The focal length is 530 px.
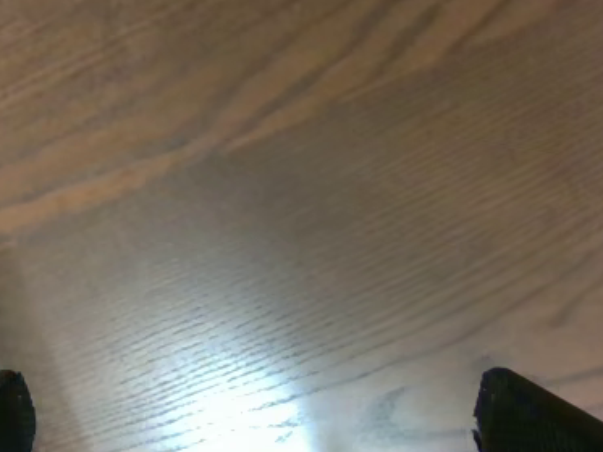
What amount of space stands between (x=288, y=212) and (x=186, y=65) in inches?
4.18

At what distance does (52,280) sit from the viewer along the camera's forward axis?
31.6 cm

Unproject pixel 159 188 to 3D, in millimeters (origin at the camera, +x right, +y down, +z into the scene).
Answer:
(-87, -23, 312)

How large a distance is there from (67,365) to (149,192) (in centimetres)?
12.7

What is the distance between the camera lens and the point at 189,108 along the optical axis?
30.6 cm

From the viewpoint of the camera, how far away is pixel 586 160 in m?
0.328

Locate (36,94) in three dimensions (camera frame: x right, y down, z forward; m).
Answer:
(-0.159, -0.079, 0.298)

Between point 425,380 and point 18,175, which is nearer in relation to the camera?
point 18,175

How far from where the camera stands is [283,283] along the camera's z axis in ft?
1.074

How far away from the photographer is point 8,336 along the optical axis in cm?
32.0

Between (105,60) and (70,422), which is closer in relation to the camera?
(105,60)

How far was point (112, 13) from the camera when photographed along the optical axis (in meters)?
0.294

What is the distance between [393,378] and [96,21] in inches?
11.21

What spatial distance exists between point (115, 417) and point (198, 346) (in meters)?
0.075

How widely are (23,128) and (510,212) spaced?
298 mm

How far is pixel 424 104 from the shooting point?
0.316 meters

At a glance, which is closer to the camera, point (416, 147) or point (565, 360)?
point (416, 147)

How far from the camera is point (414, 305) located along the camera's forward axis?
1.101ft

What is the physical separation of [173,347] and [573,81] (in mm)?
288

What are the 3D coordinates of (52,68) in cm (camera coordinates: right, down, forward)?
(-14.8, -9.4, 29.6)

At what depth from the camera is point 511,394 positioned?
8.8 centimetres
